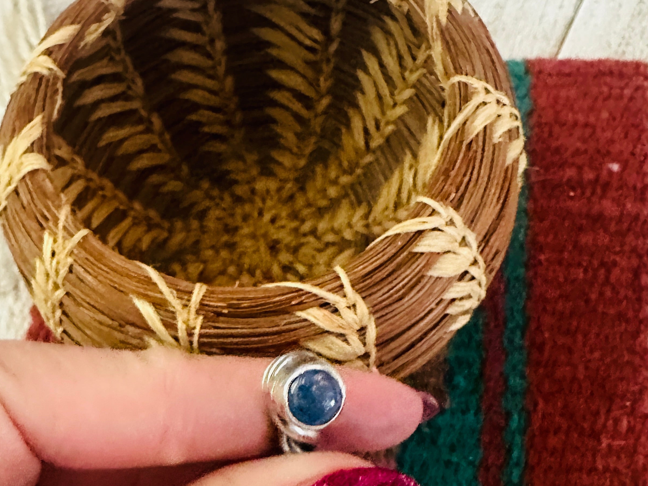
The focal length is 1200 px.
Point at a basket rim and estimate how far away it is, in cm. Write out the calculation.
Pixel: (366, 263)
Edge pixels: (0, 150), (509, 89)
Size in pixels = √((509 - 0)² + (150 - 89)²) = 513 px
Real size ≈ 12.3 cm
Distance = focal length · real size / size in pixels = 1200 · 12.3 / 513 = 28.8 cm
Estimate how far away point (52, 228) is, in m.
0.28
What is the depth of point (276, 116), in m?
0.39
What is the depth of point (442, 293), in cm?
28.1
